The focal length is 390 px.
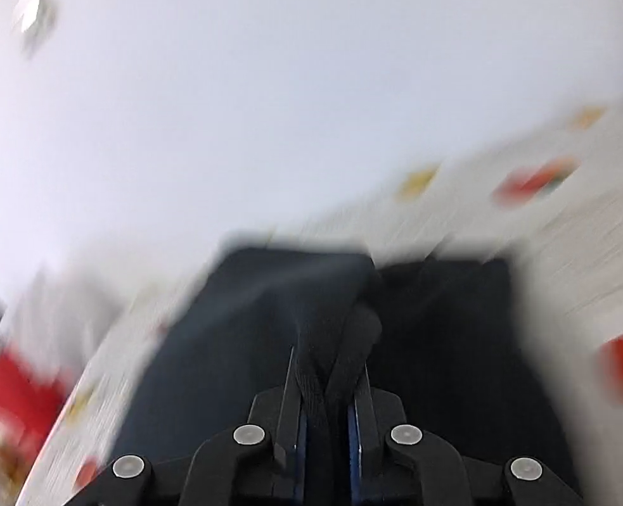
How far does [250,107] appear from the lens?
46.5 cm

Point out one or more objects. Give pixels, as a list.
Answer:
- garment [256, 334]

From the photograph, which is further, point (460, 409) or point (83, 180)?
point (83, 180)

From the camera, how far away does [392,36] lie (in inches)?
15.47

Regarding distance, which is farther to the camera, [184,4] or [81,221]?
[81,221]

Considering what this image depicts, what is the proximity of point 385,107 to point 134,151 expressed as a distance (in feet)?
1.18

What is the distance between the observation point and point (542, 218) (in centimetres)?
28.1

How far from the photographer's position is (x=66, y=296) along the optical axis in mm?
619

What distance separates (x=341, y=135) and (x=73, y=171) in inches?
17.68

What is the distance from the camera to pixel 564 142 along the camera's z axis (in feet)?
1.16

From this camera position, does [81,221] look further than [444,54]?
Yes

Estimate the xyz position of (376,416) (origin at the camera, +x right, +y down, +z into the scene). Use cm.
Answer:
(1.5, 3.9, 8.6)

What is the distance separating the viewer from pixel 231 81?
0.45m

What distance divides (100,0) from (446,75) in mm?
483

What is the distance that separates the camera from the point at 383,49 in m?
0.40

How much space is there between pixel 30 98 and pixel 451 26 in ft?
2.15

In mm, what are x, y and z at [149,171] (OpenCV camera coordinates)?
(-241, -120, 536)

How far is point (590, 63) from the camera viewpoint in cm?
35.4
